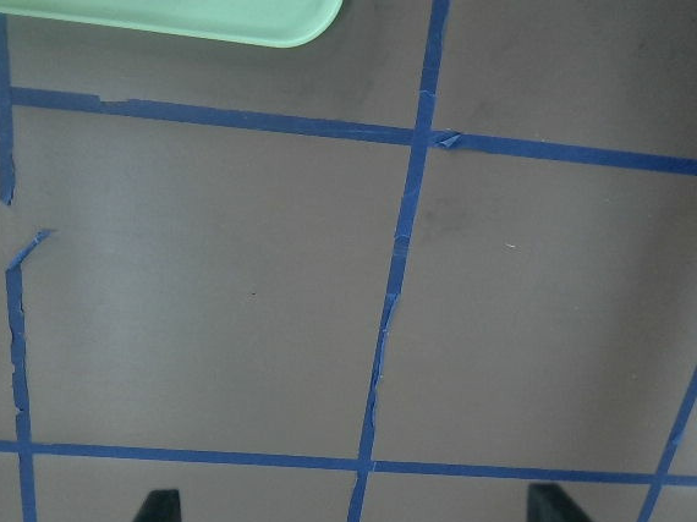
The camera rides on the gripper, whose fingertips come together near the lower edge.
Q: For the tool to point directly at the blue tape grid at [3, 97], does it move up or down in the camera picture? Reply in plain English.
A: The answer is up.
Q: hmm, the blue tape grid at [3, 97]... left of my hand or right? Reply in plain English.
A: Going by the photo, left.
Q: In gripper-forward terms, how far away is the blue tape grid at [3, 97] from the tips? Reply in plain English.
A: About 18 centimeters along the axis.
